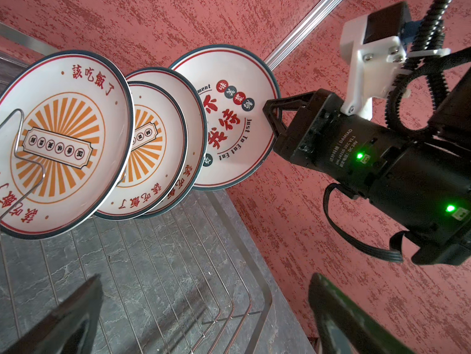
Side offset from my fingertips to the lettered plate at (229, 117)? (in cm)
3.9 right
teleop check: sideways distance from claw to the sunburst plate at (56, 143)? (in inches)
5.9 left
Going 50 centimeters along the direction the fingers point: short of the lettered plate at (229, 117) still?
No.
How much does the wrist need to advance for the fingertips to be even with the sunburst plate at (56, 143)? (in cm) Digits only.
14.2
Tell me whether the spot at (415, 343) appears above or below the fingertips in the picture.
Below.
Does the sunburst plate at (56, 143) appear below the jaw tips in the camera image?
No.
